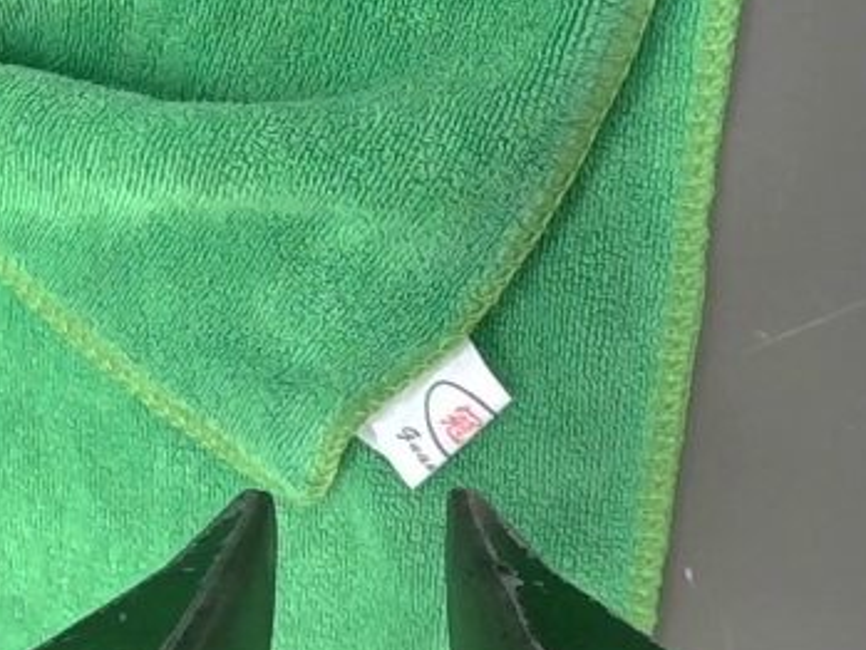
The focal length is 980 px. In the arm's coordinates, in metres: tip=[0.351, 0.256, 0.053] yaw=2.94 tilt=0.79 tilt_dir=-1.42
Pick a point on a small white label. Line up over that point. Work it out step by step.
Small white label: at (420, 430)
Going straight down, the gripper lands at: (417, 465)
Error right in the image ~ 0.001 m
Error up in the image ~ 0.007 m
Image right, in the arm's axes = (cos(yaw), sin(yaw)) = (cos(2.94), sin(2.94)) = (-0.980, 0.200)
Image up, in the arm's axes = (-sin(yaw), cos(yaw)) = (-0.200, -0.980)
Move = error right * image right + error up * image up = 0.001 * (-0.980, 0.200) + 0.007 * (-0.200, -0.980) = (-0.002, -0.007) m
New position = tip + move = (0.351, 0.256) + (-0.002, -0.007) = (0.349, 0.249) m
Distance to move = sqrt((-0.002)**2 + (-0.007)**2) = 0.007 m
Lined up to begin with (within 0.02 m)? 0.007 < 0.02, so yes
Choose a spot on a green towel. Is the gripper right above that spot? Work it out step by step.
Green towel: at (73, 132)
Going straight down, the gripper lands at: (417, 465)
Error right in the image ~ -0.055 m
Error up in the image ~ 0.059 m
Image right, in the arm's axes = (cos(yaw), sin(yaw)) = (cos(2.94), sin(2.94)) = (-0.980, 0.200)
Image up, in the arm's axes = (-sin(yaw), cos(yaw)) = (-0.200, -0.980)
Move = error right * image right + error up * image up = -0.055 * (-0.980, 0.200) + 0.059 * (-0.200, -0.980) = (0.042, -0.069) m
New position = tip + move = (0.351, 0.256) + (0.042, -0.069) = (0.393, 0.187) m
Distance to move = sqrt(0.042**2 + (-0.069)**2) = 0.081 m
Lined up (within 0.02 m)? 0.081 >= 0.02, so no
